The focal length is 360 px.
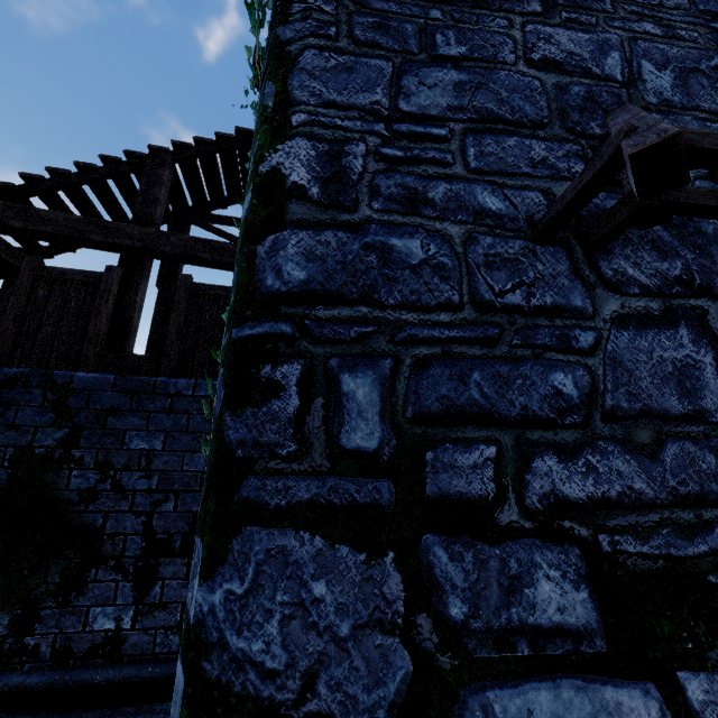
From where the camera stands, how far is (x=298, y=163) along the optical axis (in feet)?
7.30

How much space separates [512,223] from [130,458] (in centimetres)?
384

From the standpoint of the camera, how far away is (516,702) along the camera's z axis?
4.99 feet

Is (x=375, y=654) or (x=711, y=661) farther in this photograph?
(x=711, y=661)

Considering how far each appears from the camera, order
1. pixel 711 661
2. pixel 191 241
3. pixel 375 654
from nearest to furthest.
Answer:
1. pixel 375 654
2. pixel 711 661
3. pixel 191 241

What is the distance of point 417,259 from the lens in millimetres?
2117

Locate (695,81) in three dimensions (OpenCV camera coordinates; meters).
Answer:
(2.73, -2.26, 2.92)

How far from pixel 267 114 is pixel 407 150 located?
990mm

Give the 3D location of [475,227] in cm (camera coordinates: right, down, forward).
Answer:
(72, -82, 223)

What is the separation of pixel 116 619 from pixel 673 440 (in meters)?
4.36

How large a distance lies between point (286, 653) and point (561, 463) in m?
1.55

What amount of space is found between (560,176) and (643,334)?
46.6 inches

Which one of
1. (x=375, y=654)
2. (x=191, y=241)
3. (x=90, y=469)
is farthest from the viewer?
(x=191, y=241)

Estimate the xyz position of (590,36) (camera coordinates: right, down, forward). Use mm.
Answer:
(1898, -2643, 2941)

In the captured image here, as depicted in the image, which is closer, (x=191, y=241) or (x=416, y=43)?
(x=416, y=43)

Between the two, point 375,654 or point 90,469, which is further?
point 90,469

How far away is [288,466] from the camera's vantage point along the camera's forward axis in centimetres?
170

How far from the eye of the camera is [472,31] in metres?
2.79

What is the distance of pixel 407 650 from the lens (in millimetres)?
1531

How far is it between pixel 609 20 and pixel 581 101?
109cm

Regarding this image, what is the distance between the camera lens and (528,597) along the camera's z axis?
1646mm

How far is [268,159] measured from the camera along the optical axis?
7.57ft

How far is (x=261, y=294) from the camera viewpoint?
200cm
